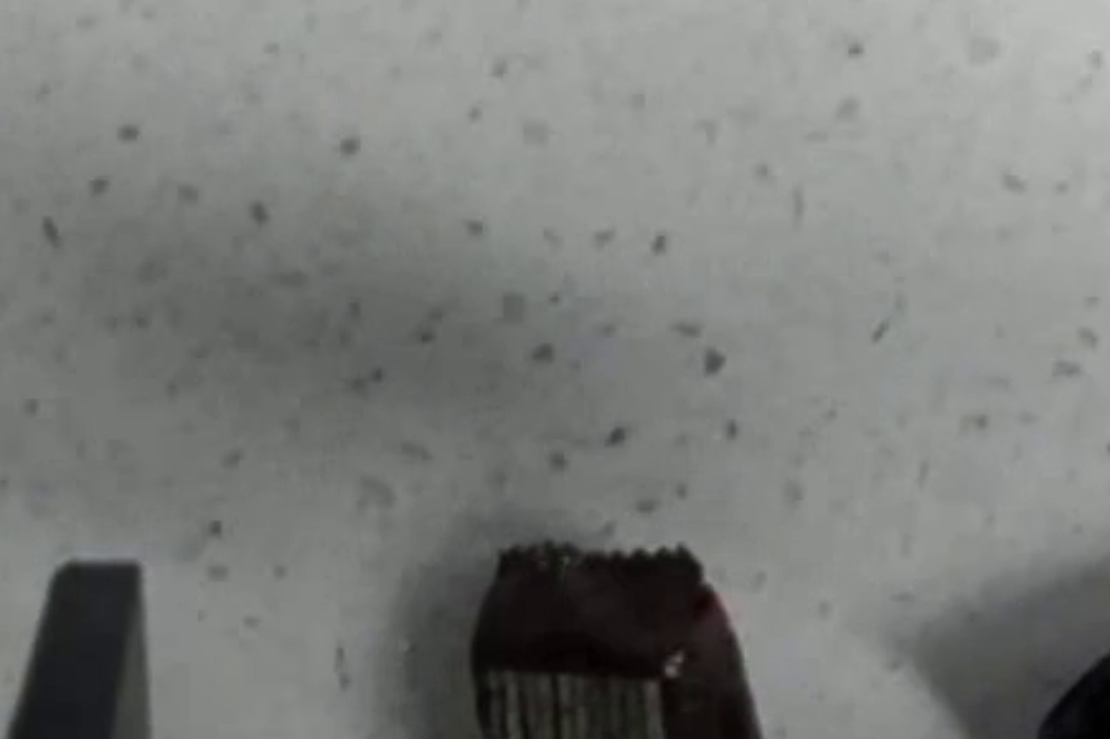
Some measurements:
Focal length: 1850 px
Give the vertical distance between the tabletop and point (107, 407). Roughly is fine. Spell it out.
Zero centimetres
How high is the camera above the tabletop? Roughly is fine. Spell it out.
Twenty-two centimetres
